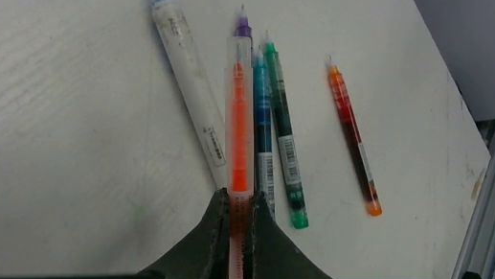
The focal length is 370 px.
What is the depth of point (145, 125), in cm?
18.1
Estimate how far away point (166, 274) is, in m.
0.068
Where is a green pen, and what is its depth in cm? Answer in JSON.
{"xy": [294, 189], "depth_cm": 22.9}
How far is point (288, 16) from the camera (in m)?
0.245
